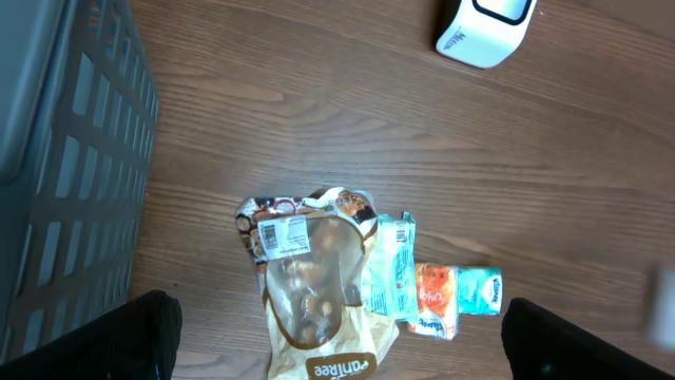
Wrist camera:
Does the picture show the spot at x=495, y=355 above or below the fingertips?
below
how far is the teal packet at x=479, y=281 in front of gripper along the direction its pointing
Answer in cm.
24.2
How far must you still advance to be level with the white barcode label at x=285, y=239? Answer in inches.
8.3
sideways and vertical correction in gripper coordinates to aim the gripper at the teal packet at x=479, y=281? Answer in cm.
right 16.5, then down 19.9
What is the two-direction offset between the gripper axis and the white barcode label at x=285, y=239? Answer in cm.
left 5.2, then down 11.9
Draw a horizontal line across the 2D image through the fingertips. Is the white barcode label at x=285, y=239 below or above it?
above
